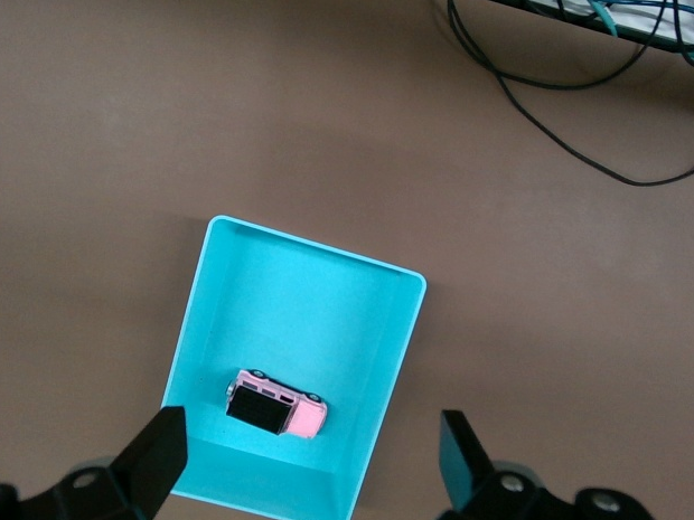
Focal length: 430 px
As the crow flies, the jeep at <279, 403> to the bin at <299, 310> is 0.117 m.
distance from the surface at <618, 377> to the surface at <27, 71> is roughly 0.857 m
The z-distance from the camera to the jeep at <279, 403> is 0.517 m.
